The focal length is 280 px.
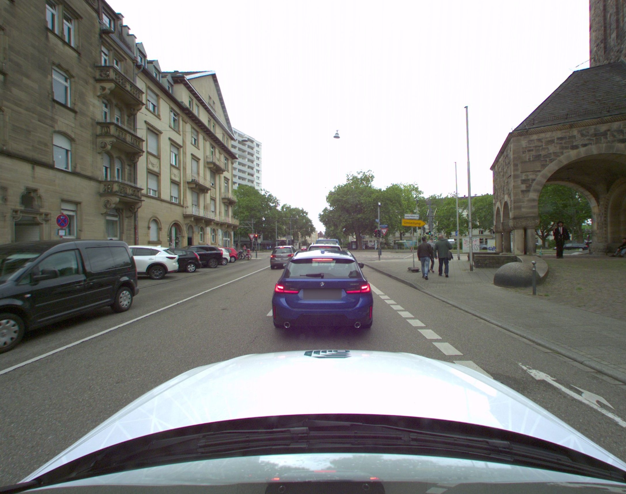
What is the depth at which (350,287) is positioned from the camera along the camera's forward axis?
4460 millimetres

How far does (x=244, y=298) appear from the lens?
8.48 m

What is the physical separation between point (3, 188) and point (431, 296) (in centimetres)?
1846

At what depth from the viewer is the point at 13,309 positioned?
15.2 feet

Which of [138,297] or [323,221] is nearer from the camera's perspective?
[138,297]

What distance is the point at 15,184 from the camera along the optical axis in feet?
44.2

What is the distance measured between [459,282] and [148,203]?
77.3 feet

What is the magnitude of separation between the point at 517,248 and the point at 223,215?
35.9 metres

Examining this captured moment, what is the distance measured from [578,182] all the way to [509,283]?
46.7 ft

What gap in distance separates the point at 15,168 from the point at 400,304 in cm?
1800

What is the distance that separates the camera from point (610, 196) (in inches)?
603

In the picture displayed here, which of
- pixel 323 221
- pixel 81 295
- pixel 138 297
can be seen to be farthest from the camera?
pixel 323 221

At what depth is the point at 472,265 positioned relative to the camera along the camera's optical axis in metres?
15.7

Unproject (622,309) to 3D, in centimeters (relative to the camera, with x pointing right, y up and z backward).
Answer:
(653, -129, -564)

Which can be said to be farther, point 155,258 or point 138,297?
point 155,258

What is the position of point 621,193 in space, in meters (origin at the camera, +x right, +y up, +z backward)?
(16.95, 2.89, -14.66)

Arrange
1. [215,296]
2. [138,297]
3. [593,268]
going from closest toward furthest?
1. [138,297]
2. [215,296]
3. [593,268]

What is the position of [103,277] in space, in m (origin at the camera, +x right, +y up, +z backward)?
(-4.75, -0.69, -6.53)

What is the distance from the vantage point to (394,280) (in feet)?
40.0

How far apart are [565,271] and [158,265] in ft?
58.0

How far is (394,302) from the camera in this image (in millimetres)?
7361

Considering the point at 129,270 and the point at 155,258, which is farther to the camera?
the point at 155,258

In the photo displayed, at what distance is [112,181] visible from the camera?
59.8 ft
